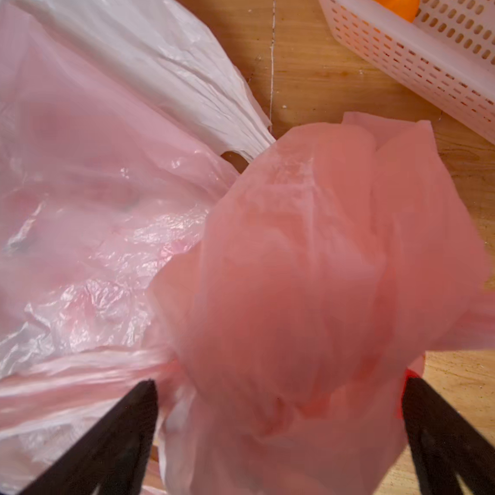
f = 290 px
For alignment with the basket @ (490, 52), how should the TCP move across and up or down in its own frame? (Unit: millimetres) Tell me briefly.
197 millimetres right and 106 millimetres up, roughly.
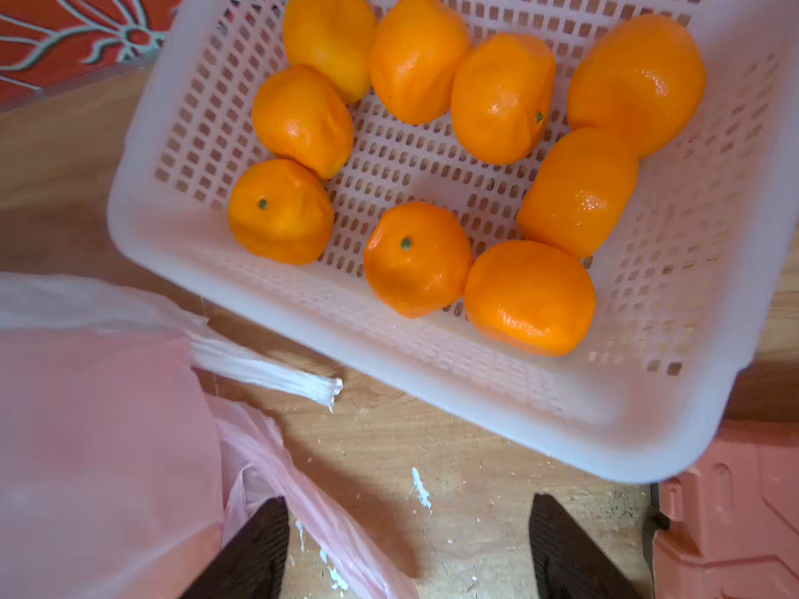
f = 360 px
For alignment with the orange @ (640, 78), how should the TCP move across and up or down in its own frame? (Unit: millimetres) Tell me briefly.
129 millimetres right and 108 millimetres up, roughly.
